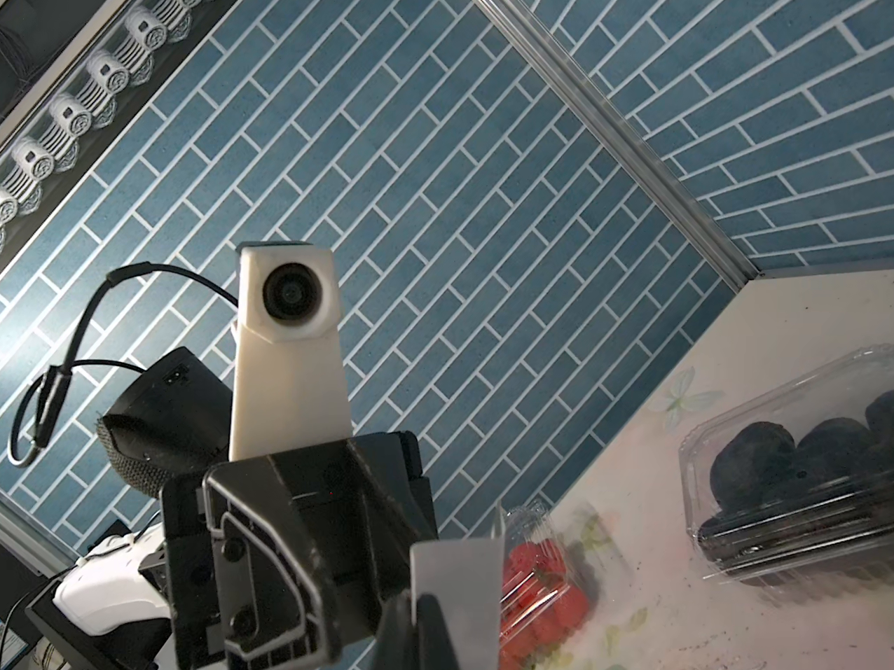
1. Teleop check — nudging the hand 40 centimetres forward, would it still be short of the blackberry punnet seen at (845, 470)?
No
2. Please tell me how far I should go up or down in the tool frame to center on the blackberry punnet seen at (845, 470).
Down by 0.137 metres
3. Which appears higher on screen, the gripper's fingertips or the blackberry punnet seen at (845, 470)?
The blackberry punnet seen at (845, 470)
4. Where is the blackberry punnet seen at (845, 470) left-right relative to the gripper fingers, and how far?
Right by 0.314 metres
